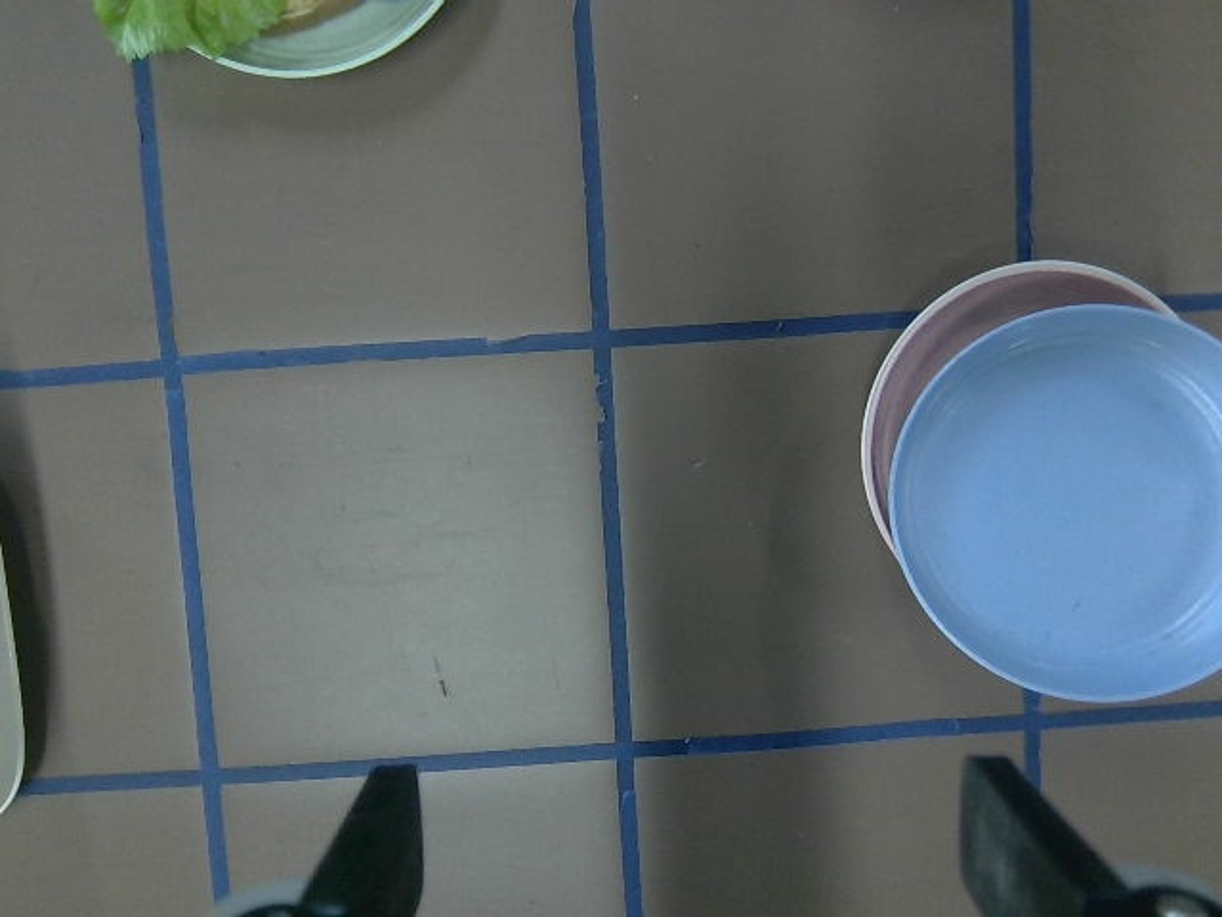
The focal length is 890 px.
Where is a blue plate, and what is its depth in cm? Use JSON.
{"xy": [1058, 463], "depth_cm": 50.9}
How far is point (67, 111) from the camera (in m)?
0.486
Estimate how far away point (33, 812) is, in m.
0.520
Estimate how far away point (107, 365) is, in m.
0.498
